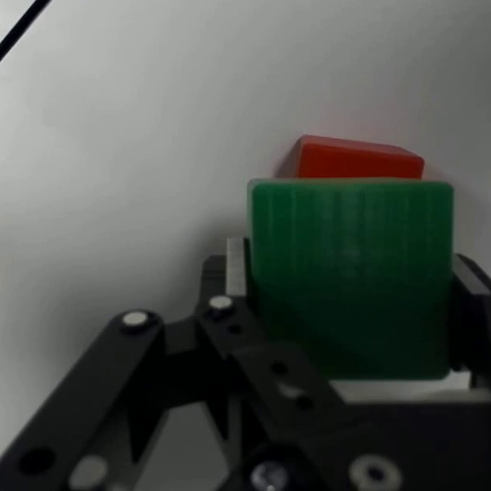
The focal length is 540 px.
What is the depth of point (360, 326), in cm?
14.0
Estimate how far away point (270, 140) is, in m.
0.274
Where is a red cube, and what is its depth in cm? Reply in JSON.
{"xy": [360, 159], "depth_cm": 22.2}
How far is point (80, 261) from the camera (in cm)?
30.0
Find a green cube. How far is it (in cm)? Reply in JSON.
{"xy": [351, 300], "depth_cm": 14.0}
